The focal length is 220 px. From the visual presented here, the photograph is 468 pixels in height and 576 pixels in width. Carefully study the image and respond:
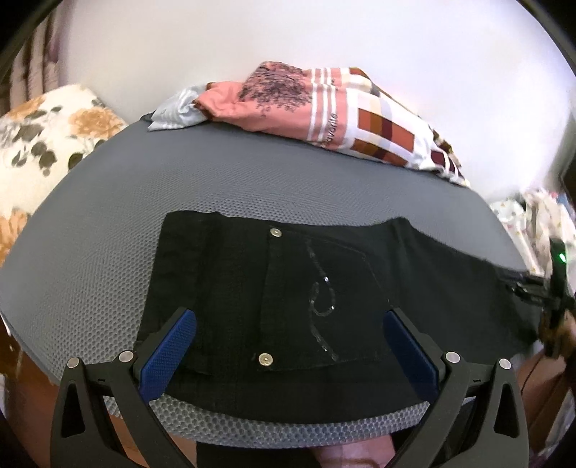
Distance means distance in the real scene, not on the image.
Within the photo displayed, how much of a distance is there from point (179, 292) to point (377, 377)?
17.3cm

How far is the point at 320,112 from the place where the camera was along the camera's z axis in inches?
15.35

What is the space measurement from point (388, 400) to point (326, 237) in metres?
0.168

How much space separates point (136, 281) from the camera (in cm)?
18.1

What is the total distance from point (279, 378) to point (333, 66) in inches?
25.95

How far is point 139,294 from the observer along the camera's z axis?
174mm

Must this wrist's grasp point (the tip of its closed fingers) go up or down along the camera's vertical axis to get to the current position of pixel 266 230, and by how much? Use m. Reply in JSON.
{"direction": "up", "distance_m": 0.046}

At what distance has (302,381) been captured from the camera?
0.455 ft

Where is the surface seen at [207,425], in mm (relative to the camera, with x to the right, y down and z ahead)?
(-61, 139, 117)

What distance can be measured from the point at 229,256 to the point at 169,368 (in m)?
0.110

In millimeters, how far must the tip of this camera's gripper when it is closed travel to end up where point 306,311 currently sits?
51

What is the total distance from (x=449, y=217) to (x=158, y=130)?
69.2 cm

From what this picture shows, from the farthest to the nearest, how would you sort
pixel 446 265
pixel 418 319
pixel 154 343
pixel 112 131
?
pixel 112 131 → pixel 446 265 → pixel 418 319 → pixel 154 343

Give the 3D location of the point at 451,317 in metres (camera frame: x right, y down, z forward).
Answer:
(0.196, 0.089, 0.203)

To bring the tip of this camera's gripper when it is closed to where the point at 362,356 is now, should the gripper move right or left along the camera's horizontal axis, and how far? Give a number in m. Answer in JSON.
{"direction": "right", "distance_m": 0.062}

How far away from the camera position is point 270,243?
193 millimetres

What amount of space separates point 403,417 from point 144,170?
477mm

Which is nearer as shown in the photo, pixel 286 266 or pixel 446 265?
pixel 286 266

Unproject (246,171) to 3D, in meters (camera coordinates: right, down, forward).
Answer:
(-0.067, -0.114, 0.338)

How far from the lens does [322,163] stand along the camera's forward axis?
406 mm

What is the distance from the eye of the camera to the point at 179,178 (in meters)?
0.299

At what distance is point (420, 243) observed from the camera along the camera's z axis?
267 mm

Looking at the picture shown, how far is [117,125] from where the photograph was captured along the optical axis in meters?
0.414

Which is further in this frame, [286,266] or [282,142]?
[282,142]

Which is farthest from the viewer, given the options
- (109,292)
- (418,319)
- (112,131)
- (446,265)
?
(112,131)

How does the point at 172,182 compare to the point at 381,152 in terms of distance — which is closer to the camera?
the point at 172,182

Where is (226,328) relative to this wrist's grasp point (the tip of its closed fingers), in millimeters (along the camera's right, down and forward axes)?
(-44, 26, 16)
